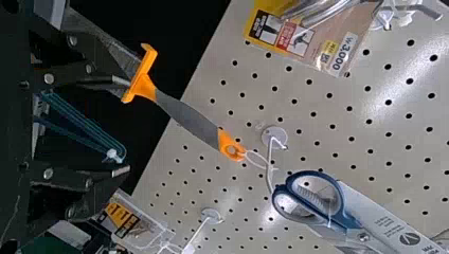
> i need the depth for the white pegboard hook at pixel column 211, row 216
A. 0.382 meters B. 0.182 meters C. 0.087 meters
A
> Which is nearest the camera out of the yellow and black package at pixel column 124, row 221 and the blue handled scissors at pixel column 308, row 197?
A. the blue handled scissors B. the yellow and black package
A
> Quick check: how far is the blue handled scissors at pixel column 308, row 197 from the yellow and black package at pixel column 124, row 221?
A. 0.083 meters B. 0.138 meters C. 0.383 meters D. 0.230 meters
D
